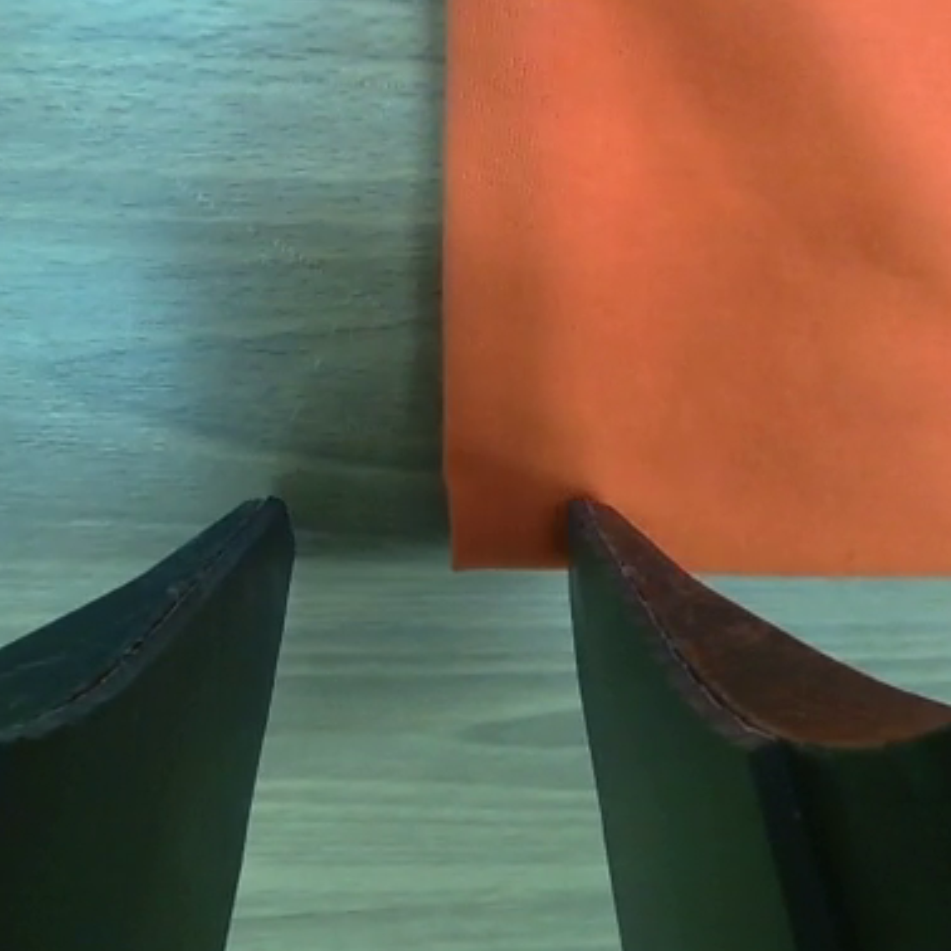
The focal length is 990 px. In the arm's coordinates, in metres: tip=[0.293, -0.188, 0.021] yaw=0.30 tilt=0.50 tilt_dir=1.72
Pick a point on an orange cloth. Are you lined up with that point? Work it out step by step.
Orange cloth: pixel (856, 104)
Going straight down, the gripper lands at: (424, 500)
Error right in the picture ~ 0.060 m
Error up in the picture ~ 0.060 m
Picture right, in the arm's axes = (cos(yaw), sin(yaw)) = (cos(0.30), sin(0.30)) = (0.955, 0.296)
Picture up, in the arm's axes = (-sin(yaw), cos(yaw)) = (-0.296, 0.955)
Move = error right * picture right + error up * picture up = 0.060 * (0.955, 0.296) + 0.060 * (-0.296, 0.955) = (0.040, 0.075) m
Goal = tip + move = (0.293, -0.188) + (0.040, 0.075) = (0.333, -0.113) m
Length of the move = sqrt(0.040**2 + 0.075**2) = 0.085 m
Lined up (within 0.02 m)? 0.085 >= 0.02, so no
